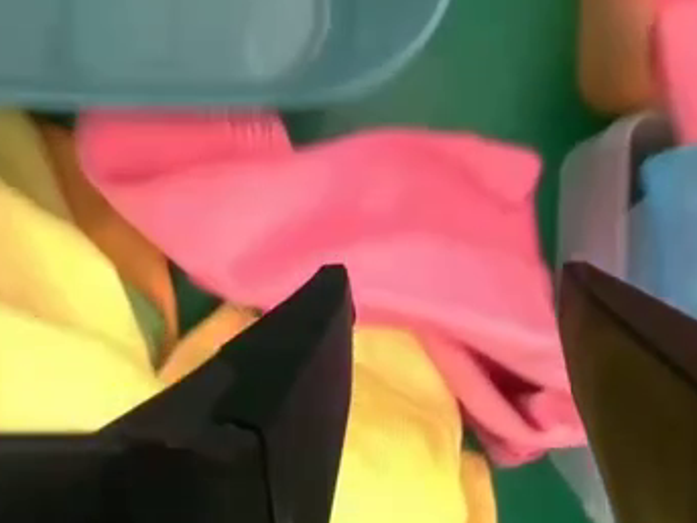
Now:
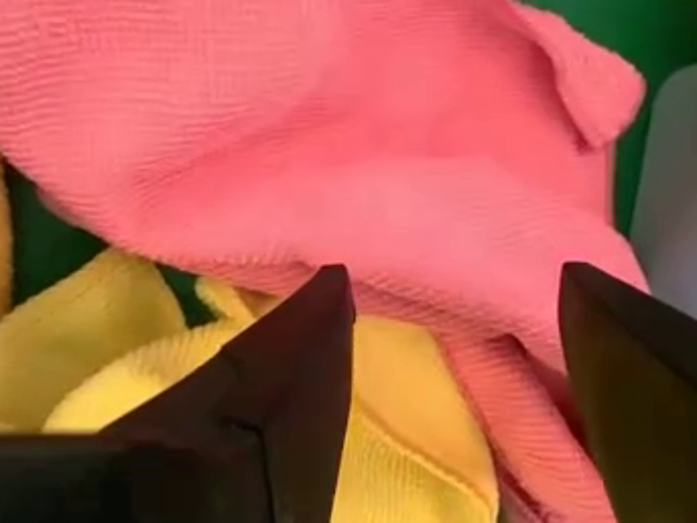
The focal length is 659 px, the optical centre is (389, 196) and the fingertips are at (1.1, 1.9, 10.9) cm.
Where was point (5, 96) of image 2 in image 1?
[175, 235]
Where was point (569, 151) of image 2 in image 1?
[498, 213]
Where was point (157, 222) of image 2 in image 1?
[250, 286]
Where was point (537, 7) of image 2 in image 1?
[459, 133]
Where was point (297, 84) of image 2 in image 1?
[314, 204]
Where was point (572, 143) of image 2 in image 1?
[497, 208]
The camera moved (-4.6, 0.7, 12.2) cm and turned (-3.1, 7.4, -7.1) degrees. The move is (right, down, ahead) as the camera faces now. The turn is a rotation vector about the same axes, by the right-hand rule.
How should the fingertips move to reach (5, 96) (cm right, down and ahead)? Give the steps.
Same point in image 1: (175, 235)
Lens distortion: small
Without the rotation = (175, 235) rotated by (3.1, -7.4, 7.1) degrees = (75, 167)
Shift in y = 167 - 96 = 71 px
Pixels from centre = 167 - 196 = -29 px
Depth = (focal length · move down - pixels from centre · move ahead) / shift = (659 · 0.7 - (-29) · 12.2) / 71 = (461.3 - (-353.8)) / 71 = 815.1 / 71 = 11.5 cm
Right of the camera = (x - centre x) · depth / focal length = (5 - 389) · 11.5 / 659 = -6.7 cm
Down from the camera = (y - centre y) · depth / focal length = (96 - 196) · 11.5 / 659 = -1.7 cm
From the fingertips = (right, down, depth) - fingertips = (-6.7, -1.7, 11.5) - (1.1, 1.9, 10.9) = (-7.8, -3.6, 0.6) cm
Would closing now pinch that exact spot? no
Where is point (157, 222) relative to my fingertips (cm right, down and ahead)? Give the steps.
Same point in image 1: (250, 286)
Lens distortion: small
Without the rotation = (250, 286) rotated by (3.1, -7.4, 7.1) degrees = (151, 229)
Shift in y = 229 - 222 = 7 px, too small to triangulate
Depth by eye ≈ 13.2 cm
Right of the camera = (x - centre x) · depth / focal length = (157 - 389) · 13.2 / 659 = -4.6 cm
Down from the camera = (y - centre y) · depth / focal length = (222 - 196) · 13.2 / 659 = 0.5 cm
From the fingertips = (right, down, depth) - fingertips = (-4.6, 0.5, 13.2) - (1.1, 1.9, 10.9) = (-5.7, -1.4, 2.3) cm
Would closing now pinch that exact spot? no
